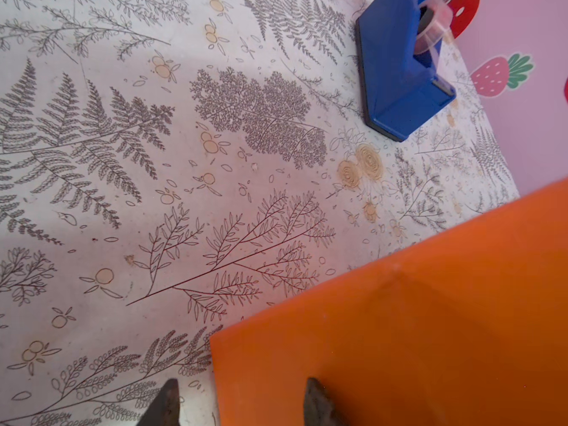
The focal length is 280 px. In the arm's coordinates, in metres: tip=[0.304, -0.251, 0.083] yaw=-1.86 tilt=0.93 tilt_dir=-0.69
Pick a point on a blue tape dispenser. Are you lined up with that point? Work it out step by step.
Blue tape dispenser: pixel (404, 23)
Spot straight below the gripper: (177, 376)
Gap right in the image ≈ 0.194 m
Gap up in the image ≈ 0.302 m
Image right, in the arm's axes = (cos(yaw), sin(yaw)) = (cos(-1.86), sin(-1.86)) = (-0.285, -0.958)
Image up, in the arm's axes = (-sin(yaw), cos(yaw)) = (0.958, -0.285)
Move = gap right × image right + gap up × image up = 0.194 × (-0.285, -0.958) + 0.302 × (0.958, -0.285) = (0.234, -0.272) m
Target = tip + move = (0.304, -0.251) + (0.234, -0.272) = (0.538, -0.523) m
Distance to move = √(0.234² + (-0.272)²) = 0.359 m
Lined up (within 0.02 m)? 0.359 ≥ 0.02, so no
